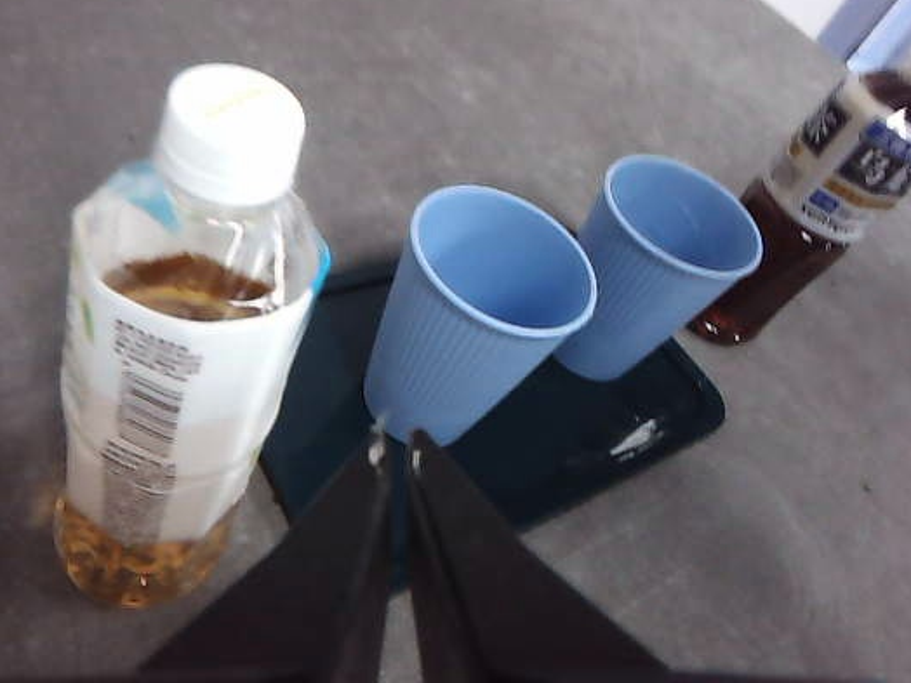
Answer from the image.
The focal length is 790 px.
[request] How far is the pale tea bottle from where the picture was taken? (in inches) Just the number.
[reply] 7.2
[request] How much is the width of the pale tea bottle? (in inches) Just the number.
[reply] 2.3
